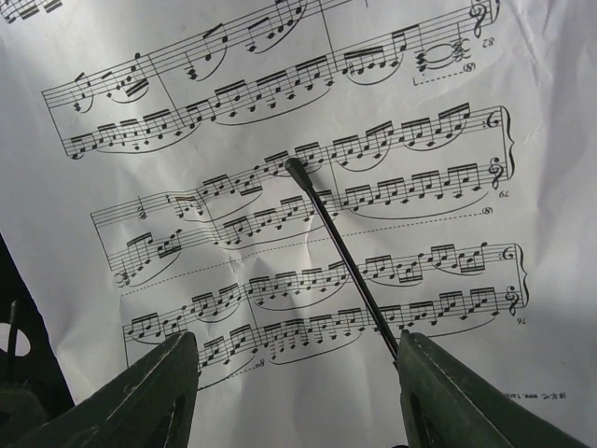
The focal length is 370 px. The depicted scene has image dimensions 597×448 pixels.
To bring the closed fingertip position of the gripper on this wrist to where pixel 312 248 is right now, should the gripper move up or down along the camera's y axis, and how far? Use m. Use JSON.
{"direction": "up", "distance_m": 0.023}

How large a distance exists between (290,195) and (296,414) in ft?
0.283

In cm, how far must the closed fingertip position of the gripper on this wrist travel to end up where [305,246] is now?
5.5

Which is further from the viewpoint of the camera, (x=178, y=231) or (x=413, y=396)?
(x=178, y=231)

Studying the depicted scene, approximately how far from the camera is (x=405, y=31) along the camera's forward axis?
0.356 feet

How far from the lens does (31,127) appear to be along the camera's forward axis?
0.135 m

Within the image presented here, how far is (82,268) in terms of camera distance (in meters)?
0.144

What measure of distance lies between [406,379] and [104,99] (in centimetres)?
13.0

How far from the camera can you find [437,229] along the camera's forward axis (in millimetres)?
129

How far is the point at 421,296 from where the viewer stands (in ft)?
0.448

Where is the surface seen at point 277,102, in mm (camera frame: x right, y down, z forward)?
(-6, -40, 122)

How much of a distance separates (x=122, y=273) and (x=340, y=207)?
3.53 inches

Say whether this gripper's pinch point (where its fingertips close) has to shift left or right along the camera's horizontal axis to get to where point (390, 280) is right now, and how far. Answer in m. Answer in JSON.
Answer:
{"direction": "right", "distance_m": 0.035}

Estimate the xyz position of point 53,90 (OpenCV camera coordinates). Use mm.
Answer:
(-87, -47, 130)

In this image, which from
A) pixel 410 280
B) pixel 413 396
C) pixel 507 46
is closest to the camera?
pixel 413 396

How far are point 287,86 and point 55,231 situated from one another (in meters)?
0.106

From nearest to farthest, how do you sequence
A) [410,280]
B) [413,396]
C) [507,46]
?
[413,396]
[507,46]
[410,280]

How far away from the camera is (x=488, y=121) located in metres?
0.113

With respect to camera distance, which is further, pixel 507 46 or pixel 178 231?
pixel 178 231

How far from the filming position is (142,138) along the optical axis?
0.131 metres

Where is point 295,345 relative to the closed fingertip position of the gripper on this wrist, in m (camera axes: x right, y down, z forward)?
(-0.001, 0.016, 0.052)

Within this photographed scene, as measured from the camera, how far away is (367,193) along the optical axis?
131 millimetres

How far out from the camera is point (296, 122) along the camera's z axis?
12.6 cm

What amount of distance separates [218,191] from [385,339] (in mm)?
84

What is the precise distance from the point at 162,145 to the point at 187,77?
0.086 ft

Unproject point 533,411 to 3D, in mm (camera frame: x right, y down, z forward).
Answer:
(84, 67, 128)

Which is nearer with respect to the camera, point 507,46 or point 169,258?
point 507,46
